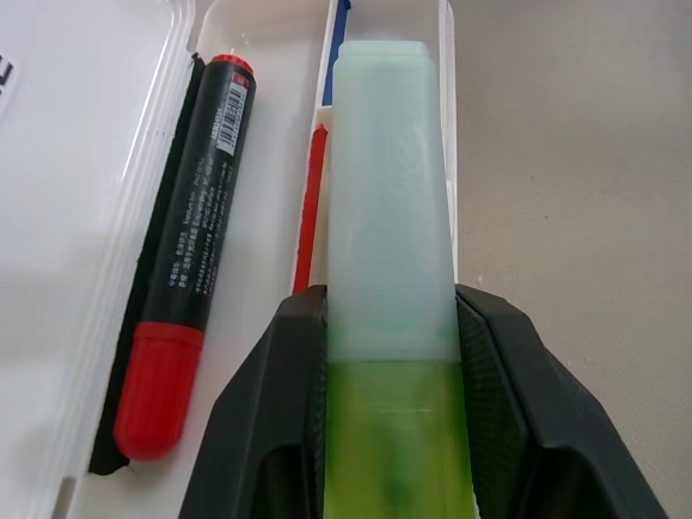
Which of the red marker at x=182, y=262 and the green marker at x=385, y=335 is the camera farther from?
The red marker

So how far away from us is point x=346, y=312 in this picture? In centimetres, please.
8.9 centimetres

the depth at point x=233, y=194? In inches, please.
6.1 inches

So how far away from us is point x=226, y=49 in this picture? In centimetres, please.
18.1 centimetres

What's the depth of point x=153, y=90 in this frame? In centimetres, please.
13.9 centimetres

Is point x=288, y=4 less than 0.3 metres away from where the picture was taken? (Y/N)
Y

